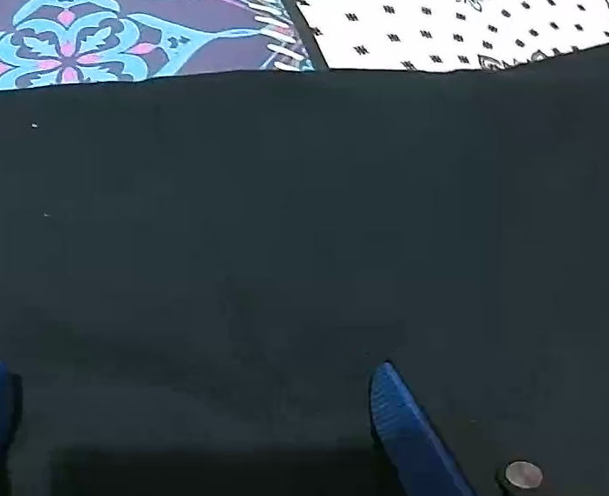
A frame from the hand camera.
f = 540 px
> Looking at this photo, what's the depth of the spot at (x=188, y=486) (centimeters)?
Roughly 10.5 centimeters
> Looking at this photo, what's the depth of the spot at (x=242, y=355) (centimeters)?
Roughly 12.4 centimeters
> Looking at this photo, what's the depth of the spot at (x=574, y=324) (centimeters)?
Roughly 14.5 centimeters
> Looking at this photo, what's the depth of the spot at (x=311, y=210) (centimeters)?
Roughly 14.7 centimeters
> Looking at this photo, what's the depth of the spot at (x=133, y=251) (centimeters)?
Roughly 13.0 centimeters
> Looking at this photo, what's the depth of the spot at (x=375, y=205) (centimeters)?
Roughly 15.3 centimeters
